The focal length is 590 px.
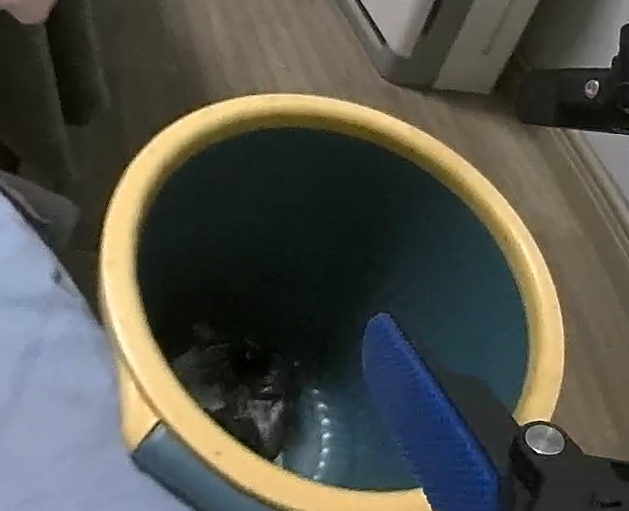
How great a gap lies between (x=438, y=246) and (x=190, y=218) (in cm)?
17.1

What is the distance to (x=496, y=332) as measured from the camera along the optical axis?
1.173ft

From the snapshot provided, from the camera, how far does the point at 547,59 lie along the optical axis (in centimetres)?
92.7

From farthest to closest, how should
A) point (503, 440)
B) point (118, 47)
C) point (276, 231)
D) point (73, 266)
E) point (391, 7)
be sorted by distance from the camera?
point (391, 7), point (118, 47), point (73, 266), point (276, 231), point (503, 440)

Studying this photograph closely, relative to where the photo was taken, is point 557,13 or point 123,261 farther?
point 557,13

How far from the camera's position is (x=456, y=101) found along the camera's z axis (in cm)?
94.5

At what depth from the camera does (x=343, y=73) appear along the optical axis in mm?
880

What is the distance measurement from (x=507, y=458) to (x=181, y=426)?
0.527ft

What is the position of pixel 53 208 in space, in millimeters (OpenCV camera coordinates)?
(-195, -33, 408)

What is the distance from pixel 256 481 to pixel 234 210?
0.681 feet

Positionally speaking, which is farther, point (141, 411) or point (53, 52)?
point (53, 52)

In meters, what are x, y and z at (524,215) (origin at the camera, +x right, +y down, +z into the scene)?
(0.313, -0.048, 0.828)

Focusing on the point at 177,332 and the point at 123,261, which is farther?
the point at 177,332

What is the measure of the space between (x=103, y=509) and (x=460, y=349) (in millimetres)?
258

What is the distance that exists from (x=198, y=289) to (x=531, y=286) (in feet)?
0.78

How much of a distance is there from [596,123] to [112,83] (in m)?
0.67

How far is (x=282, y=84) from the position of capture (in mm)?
812

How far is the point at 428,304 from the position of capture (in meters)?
0.42

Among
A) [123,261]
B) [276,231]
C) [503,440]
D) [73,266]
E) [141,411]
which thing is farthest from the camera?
[73,266]

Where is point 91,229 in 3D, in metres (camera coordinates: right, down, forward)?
(-0.223, -0.024, 0.559)

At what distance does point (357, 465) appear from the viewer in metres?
0.48

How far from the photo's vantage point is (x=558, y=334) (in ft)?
1.04

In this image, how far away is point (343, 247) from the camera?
0.44 meters
